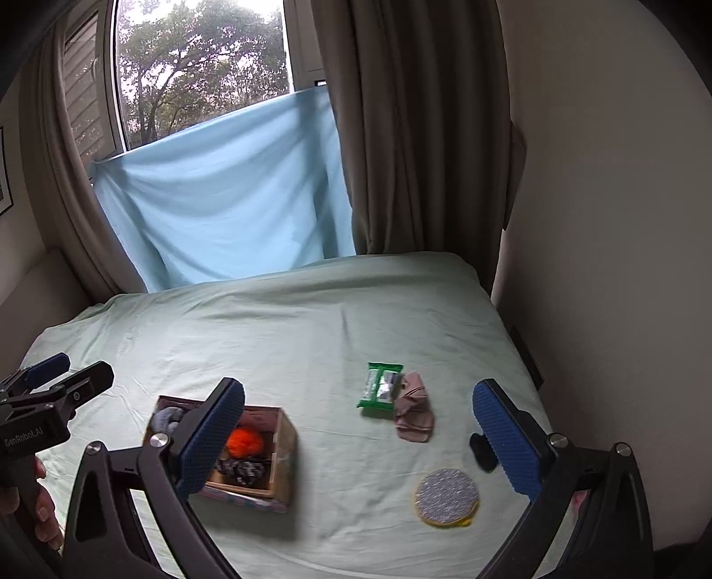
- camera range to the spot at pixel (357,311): 75.2 cm
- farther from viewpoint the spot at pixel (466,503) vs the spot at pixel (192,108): the spot at pixel (192,108)
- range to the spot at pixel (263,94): 75.4 cm
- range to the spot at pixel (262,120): 78.9 cm
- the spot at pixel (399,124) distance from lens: 65.7 cm
